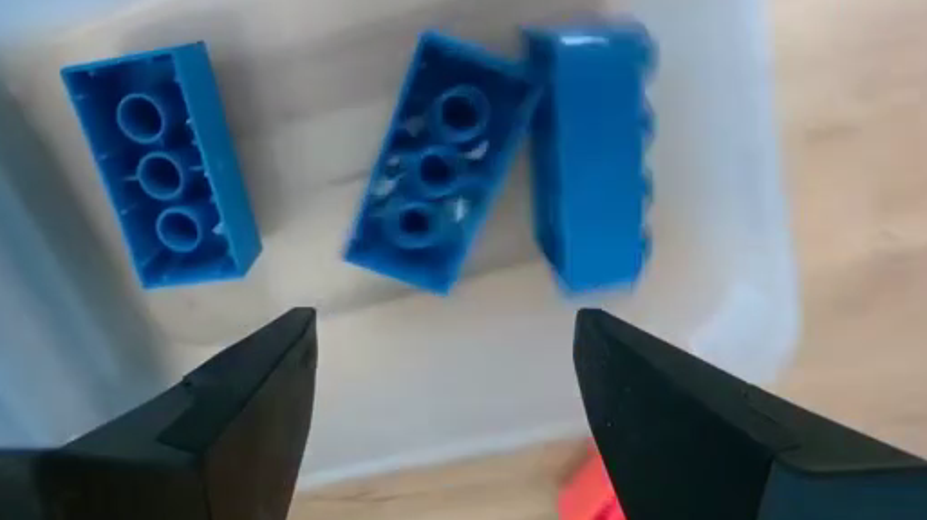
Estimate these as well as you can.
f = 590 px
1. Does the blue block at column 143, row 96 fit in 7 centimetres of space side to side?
yes
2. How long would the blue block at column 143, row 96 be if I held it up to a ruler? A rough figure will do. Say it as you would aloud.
six centimetres
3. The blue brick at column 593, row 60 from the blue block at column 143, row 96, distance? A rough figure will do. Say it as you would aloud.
eleven centimetres
